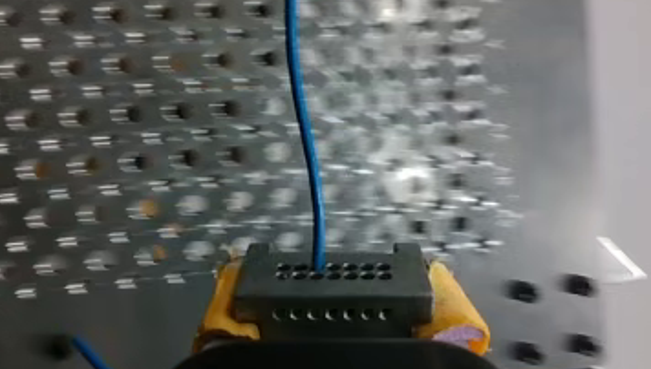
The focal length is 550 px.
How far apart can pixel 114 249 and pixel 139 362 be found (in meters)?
0.051

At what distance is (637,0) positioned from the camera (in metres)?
0.286

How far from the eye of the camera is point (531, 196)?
0.261 metres

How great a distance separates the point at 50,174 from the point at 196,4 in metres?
0.092

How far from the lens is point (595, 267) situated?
0.269 meters

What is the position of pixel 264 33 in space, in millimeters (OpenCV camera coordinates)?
(-26, -64, 236)

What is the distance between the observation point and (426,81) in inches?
9.82

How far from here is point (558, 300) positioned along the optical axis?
267 millimetres

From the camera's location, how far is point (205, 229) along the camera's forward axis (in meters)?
0.237

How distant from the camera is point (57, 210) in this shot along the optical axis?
227 mm

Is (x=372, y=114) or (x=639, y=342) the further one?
(x=639, y=342)

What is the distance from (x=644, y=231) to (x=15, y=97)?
31.1 centimetres

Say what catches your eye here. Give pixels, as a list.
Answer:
- dark grey holed connector block (331,278)

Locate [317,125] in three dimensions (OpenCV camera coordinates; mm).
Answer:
(-4, -26, 242)

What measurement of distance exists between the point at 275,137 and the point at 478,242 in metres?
0.107

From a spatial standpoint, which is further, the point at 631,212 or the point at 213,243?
the point at 631,212

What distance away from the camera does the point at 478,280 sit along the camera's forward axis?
25.9 cm

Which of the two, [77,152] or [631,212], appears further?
[631,212]
